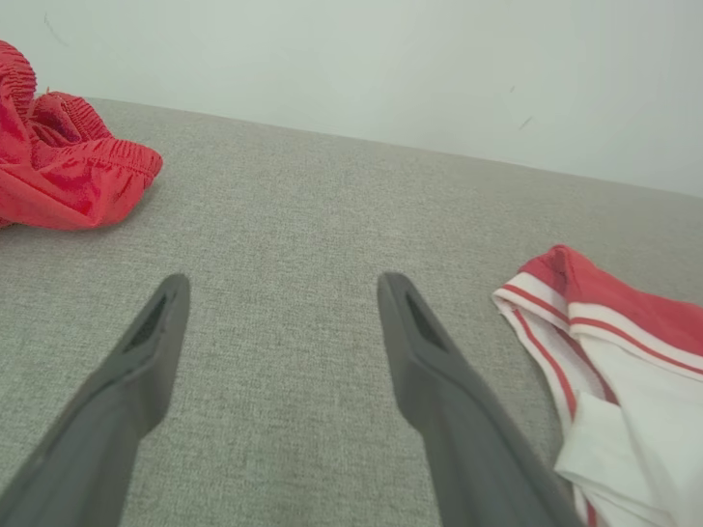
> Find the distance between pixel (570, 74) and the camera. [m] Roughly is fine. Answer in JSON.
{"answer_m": 0.59}
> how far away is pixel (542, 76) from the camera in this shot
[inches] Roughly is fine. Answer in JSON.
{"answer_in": 23}
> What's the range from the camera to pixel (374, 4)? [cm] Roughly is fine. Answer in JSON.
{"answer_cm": 53}
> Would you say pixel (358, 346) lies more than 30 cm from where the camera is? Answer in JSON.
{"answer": false}
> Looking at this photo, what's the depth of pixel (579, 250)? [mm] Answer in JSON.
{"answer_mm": 326}
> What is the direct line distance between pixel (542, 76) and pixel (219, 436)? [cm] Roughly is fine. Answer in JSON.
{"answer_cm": 58}
